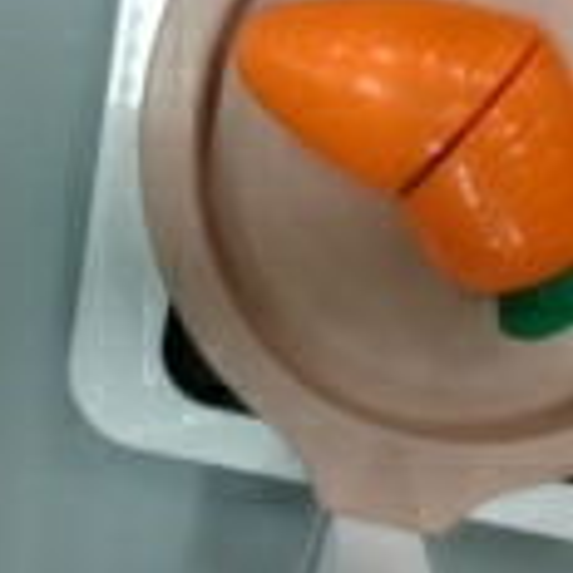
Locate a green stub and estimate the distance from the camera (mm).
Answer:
(545,303), 130 mm

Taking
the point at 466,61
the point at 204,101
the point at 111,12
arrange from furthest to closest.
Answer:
the point at 111,12 → the point at 204,101 → the point at 466,61

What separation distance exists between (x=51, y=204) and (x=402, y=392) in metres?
0.10

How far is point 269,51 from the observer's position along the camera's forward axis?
0.13 m

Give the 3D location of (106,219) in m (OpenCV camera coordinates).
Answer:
(-0.039, -0.014, 0.164)

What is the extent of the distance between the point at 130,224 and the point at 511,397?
90mm

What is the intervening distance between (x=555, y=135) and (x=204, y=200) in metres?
0.07

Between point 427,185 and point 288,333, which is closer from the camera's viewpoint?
point 427,185

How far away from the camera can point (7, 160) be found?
0.647 feet

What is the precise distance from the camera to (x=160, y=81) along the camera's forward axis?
5.36 inches

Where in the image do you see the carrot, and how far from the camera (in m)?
(417, 125), 0.115 m

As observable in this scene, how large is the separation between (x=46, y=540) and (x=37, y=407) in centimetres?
4.2

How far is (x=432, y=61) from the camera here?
0.375 ft

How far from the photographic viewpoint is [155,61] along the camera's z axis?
13.5 cm

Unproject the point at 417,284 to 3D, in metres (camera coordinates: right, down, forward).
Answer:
(0.027, -0.001, 0.155)

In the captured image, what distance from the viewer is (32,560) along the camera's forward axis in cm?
22.5

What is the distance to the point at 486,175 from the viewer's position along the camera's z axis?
115 millimetres

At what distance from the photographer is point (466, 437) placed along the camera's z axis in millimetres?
155

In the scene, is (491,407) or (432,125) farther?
(491,407)

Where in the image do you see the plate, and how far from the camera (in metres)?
(293,363), 0.156 metres
